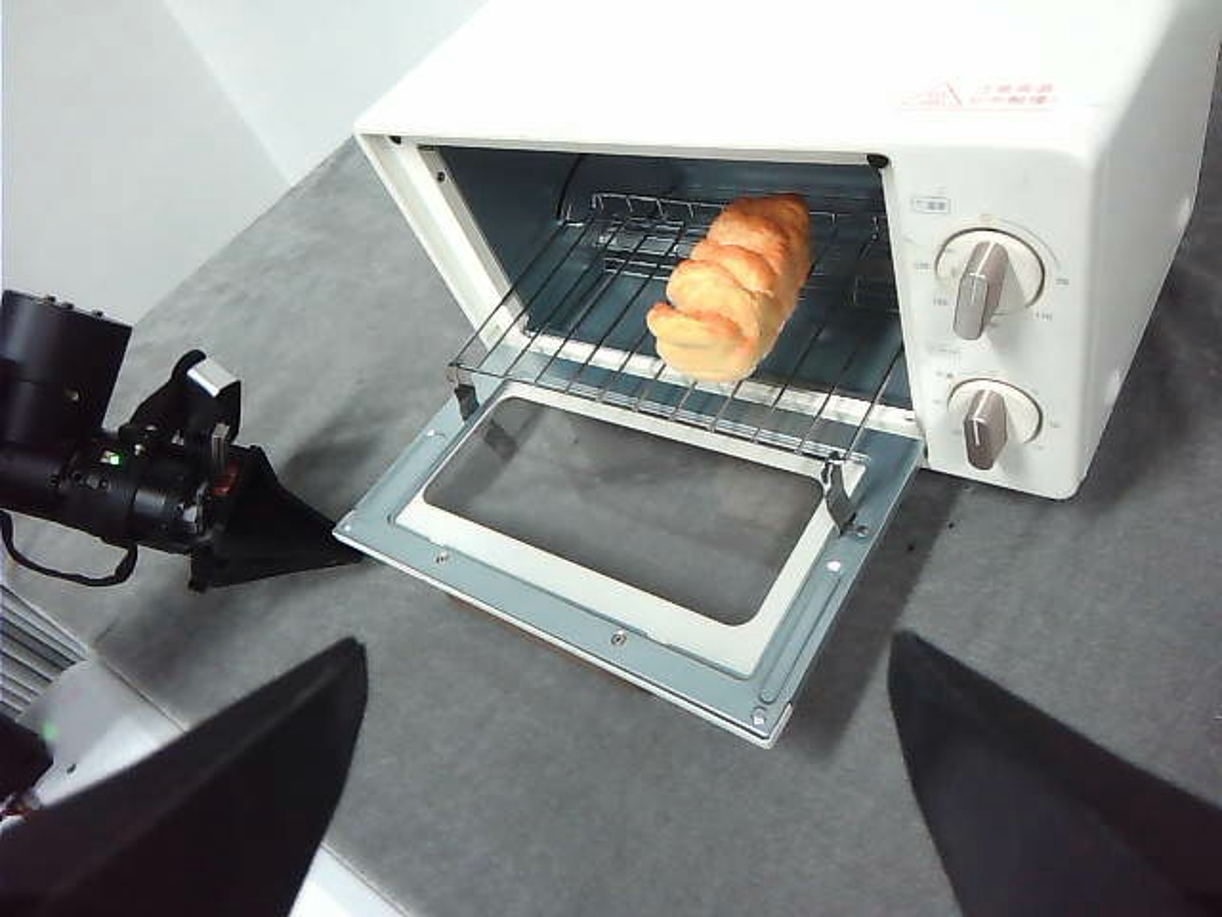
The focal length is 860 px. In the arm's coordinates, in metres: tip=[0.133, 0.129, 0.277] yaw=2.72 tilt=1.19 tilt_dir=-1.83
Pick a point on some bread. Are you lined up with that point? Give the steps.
Bread: pixel (736, 289)
Where the gripper would land if it went straight down: below the picture
Gap right in the picture ≈ 0.003 m
Gap up in the picture ≈ 0.270 m
Picture right, in the arm's axes = (cos(yaw), sin(yaw)) = (cos(2.72), sin(2.72)) = (-0.912, 0.409)
Picture up, in the arm's axes = (-sin(yaw), cos(yaw)) = (-0.409, -0.912)
Move = gap right × picture right + gap up × picture up = 0.003 × (-0.912, 0.409) + 0.270 × (-0.409, -0.912) = (-0.113, -0.245) m
New position = tip + move = (0.133, 0.129) + (-0.113, -0.245) = (0.020, -0.116) m
Length of the move = √((-0.113)² + (-0.245)²) = 0.270 m
Lined up (within 0.02 m)? 0.270 ≥ 0.02, so no
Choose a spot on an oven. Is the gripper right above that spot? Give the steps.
Oven: pixel (802, 113)
Where the gripper would land if it went straight down: below the picture
Gap right in the picture ≈ 0.049 m
Gap up in the picture ≈ 0.248 m
Picture right, in the arm's axes = (cos(yaw), sin(yaw)) = (cos(2.72), sin(2.72)) = (-0.912, 0.409)
Picture up, in the arm's axes = (-sin(yaw), cos(yaw)) = (-0.409, -0.912)
Move = gap right × picture right + gap up × picture up = 0.049 × (-0.912, 0.409) + 0.248 × (-0.409, -0.912) = (-0.146, -0.206) m
New position = tip + move = (0.133, 0.129) + (-0.146, -0.206) = (-0.013, -0.077) m
Length of the move = √((-0.146)² + (-0.206)²) = 0.252 m
Lined up (within 0.02 m)? 0.252 ≥ 0.02, so no
